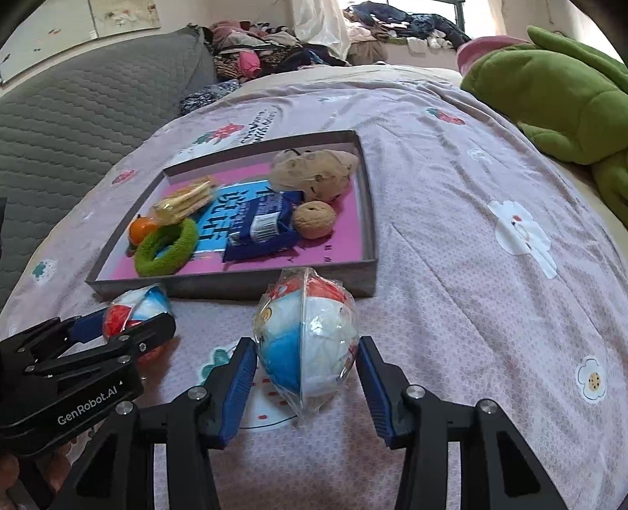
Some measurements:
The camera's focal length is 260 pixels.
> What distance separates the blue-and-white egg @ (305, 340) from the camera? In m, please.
I'd say 0.094 m.
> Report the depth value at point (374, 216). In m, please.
Depth: 0.179 m.
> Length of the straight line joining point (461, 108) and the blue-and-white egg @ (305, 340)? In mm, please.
roughly 565 mm
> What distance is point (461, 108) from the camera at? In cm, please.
I'd estimate 40.8 cm.
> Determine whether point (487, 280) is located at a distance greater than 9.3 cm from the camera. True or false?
True
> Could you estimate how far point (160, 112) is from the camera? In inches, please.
Approximately 34.7 in.
